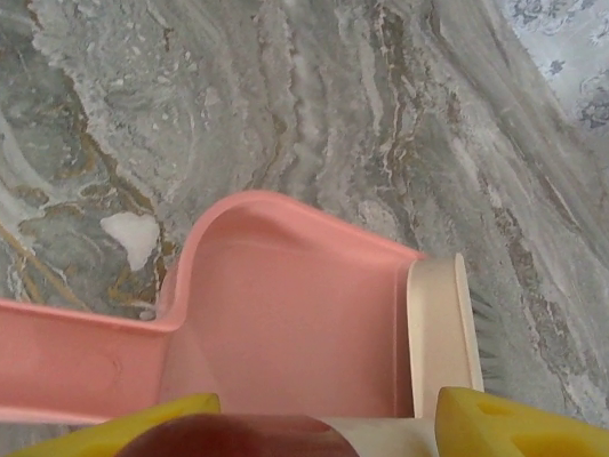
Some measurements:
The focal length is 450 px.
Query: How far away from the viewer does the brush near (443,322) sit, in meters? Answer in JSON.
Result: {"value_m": 0.184}
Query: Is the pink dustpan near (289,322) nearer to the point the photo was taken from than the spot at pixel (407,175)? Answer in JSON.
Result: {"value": true}
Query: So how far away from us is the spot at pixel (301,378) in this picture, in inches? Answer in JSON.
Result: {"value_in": 6.8}
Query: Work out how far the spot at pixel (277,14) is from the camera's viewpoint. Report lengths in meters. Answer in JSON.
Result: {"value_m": 0.246}
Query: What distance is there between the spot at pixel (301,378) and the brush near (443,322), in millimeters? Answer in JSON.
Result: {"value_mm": 64}
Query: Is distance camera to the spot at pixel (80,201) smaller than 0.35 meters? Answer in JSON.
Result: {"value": true}
